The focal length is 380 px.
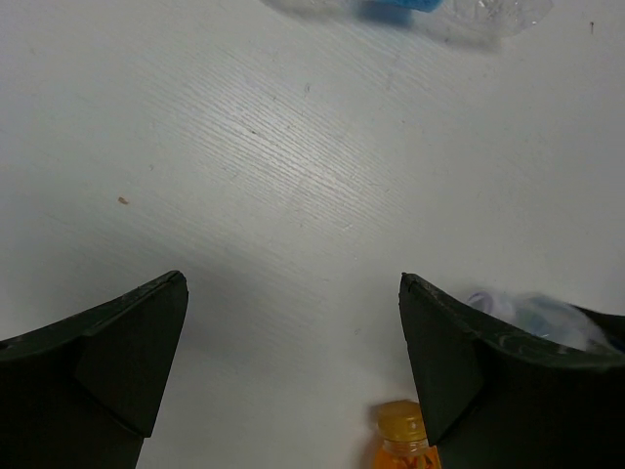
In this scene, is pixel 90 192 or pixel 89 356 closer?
pixel 89 356

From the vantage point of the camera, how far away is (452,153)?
310mm

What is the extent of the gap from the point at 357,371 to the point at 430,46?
0.867ft

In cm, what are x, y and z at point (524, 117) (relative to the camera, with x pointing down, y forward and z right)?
(-10.2, 32.1, 18.6)

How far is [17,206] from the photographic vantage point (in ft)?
0.808

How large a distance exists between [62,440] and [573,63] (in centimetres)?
42.0

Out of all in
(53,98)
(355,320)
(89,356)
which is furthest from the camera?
(355,320)

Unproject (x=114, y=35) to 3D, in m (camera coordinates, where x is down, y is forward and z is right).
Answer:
(-0.133, 0.249, -0.125)

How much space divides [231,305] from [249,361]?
0.046 m

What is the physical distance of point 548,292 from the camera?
1.133ft

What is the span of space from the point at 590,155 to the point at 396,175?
0.620 feet

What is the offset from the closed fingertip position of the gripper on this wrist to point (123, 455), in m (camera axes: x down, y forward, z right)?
(0.041, -0.050, -0.042)

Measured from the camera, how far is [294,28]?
0.273 m

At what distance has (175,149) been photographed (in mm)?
264

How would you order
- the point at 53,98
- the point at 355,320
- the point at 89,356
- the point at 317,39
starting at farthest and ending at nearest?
the point at 355,320 > the point at 317,39 > the point at 53,98 > the point at 89,356

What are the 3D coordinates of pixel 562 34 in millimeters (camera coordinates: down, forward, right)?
(-172, 320, 218)

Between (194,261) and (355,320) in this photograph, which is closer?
(194,261)

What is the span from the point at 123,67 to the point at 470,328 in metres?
0.264

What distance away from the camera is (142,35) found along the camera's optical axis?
0.827 feet

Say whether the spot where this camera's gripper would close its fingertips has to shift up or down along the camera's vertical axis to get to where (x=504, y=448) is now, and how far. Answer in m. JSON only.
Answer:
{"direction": "down", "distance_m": 0.024}

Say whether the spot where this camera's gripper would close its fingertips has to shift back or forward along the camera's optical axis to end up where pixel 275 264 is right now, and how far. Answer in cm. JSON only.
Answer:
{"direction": "forward", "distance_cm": 13.8}

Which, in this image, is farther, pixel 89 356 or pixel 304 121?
pixel 304 121

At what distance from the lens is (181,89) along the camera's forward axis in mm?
261

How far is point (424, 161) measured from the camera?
0.306m

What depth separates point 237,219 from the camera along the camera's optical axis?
0.913ft

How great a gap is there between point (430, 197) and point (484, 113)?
0.275 feet

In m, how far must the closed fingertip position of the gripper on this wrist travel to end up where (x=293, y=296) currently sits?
0.147
